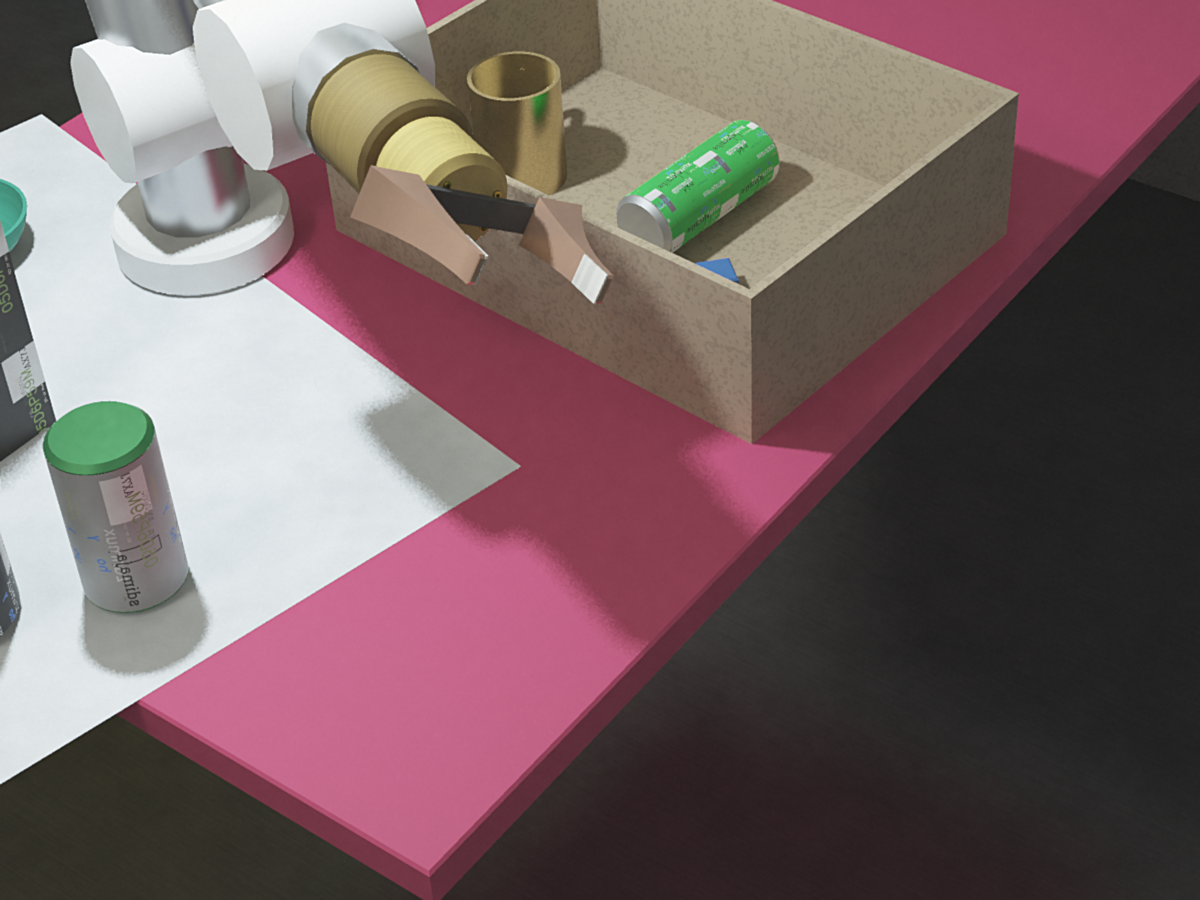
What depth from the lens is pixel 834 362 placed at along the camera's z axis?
1463 millimetres

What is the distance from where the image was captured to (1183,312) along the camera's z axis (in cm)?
256.5

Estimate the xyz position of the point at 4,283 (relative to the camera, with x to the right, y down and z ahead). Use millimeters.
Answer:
(-383, -107, 1388)

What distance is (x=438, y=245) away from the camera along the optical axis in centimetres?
110.9

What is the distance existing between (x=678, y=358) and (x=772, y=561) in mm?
882

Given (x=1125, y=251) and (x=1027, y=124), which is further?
(x=1125, y=251)

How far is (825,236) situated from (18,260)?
627 mm

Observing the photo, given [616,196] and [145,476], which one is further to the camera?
[616,196]

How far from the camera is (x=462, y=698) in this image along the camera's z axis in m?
1.264

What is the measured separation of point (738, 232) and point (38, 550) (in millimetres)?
559

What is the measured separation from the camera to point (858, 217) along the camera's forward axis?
1405 mm

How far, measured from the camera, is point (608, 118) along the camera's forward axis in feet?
5.660

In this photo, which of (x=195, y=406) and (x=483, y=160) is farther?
(x=195, y=406)

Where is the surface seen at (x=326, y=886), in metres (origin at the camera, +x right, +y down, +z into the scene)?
(-0.252, 0.402, 1.986)

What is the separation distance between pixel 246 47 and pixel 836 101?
0.542m

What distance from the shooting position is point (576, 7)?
1730mm

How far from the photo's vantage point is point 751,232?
1.597m
